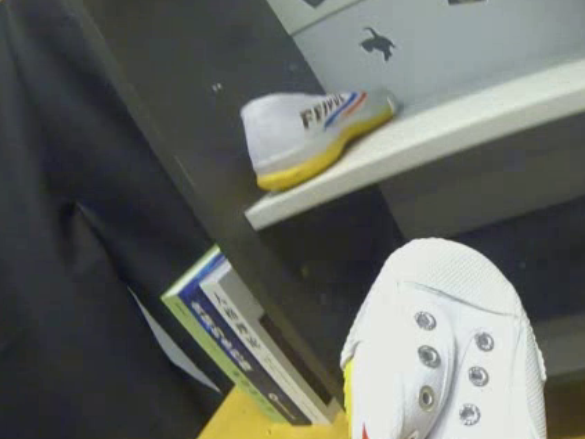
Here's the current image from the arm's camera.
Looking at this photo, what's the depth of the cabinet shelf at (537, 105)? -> 22.6 centimeters
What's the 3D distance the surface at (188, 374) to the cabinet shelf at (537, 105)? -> 97.7 centimeters
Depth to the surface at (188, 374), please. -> 98.4 centimeters
